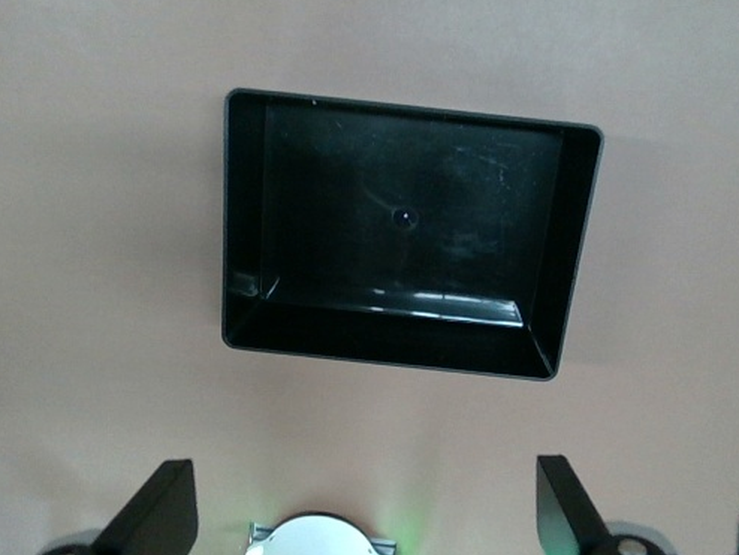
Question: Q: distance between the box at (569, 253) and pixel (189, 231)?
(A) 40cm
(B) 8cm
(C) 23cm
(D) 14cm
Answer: A

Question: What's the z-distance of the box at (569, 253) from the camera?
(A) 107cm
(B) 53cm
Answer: B

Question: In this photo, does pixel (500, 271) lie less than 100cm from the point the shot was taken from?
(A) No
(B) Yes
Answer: B

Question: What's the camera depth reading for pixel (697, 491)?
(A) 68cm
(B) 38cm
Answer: A

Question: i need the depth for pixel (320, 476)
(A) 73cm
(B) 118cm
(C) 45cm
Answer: A

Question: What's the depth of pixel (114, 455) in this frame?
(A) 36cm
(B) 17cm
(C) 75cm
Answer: C

